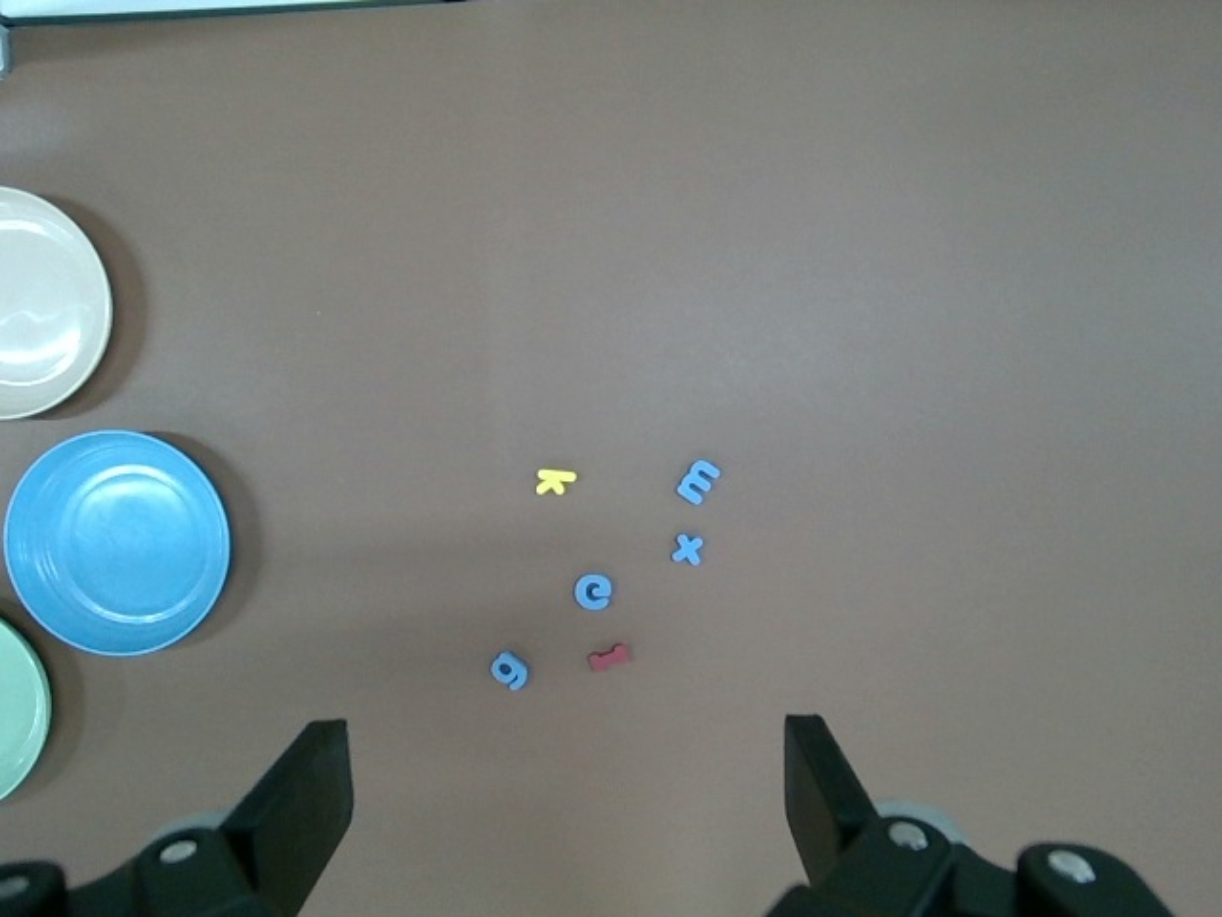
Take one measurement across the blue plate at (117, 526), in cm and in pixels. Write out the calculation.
True span ≈ 19.6 cm
Opposite edges: (117, 432), (117, 654)
Apparent span = 654 - 432 = 222 px
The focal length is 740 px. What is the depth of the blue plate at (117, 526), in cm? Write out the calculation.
Depth = focal length × true span / apparent span = 740 × 19.6 / 222 = 65.3 cm
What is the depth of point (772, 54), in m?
0.63
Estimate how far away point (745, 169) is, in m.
0.64
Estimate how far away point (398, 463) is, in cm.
65.6
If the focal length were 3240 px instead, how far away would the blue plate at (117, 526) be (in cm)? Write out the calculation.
Depth = focal length × true span / apparent span = 3240 × 19.6 / 222 = 286.1 cm
